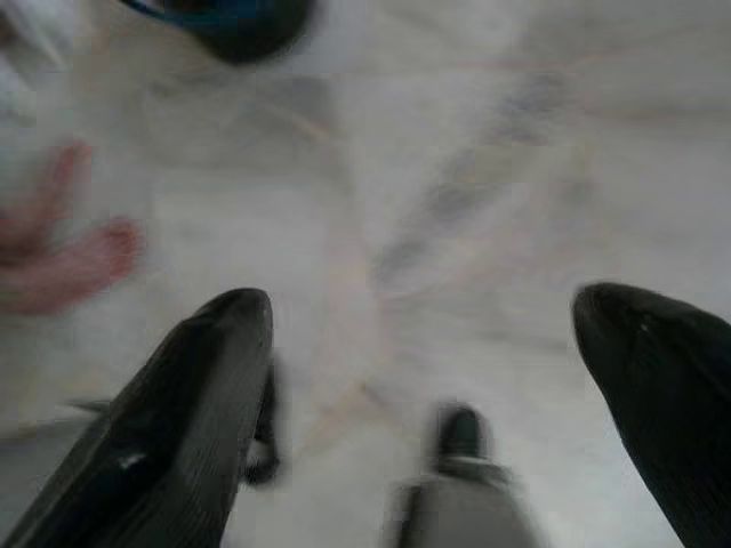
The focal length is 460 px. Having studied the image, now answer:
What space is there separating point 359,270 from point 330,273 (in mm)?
42

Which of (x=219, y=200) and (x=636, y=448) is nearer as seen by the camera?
(x=636, y=448)

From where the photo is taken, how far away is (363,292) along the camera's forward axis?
63.3 centimetres

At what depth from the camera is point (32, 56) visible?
84.6 centimetres

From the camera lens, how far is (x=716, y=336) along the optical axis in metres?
0.07

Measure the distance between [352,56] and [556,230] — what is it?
1.432 feet

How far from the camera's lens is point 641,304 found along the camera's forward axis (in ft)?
0.26

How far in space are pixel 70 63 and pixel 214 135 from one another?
12.55 inches

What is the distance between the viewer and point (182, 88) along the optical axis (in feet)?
2.63

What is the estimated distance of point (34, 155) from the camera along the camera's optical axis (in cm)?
82.4

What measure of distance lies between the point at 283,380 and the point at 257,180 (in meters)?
0.33

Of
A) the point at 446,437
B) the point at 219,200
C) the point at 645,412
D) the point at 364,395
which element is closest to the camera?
the point at 645,412

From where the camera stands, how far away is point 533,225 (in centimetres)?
59.6

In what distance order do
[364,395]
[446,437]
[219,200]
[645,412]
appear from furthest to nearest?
[219,200] > [364,395] > [446,437] > [645,412]

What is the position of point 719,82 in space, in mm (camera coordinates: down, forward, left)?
(-305, 709, -560)

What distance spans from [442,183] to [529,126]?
142 millimetres

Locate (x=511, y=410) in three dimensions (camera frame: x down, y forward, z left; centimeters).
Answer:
(16.7, 57.3, -18.7)

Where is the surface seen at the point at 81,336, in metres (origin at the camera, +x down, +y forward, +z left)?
(0.100, 0.778, 0.473)

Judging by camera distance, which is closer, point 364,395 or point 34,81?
point 364,395

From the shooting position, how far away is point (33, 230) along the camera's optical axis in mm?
766

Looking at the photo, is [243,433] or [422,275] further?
[422,275]

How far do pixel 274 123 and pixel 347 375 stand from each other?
436mm

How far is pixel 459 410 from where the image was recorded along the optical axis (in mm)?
584
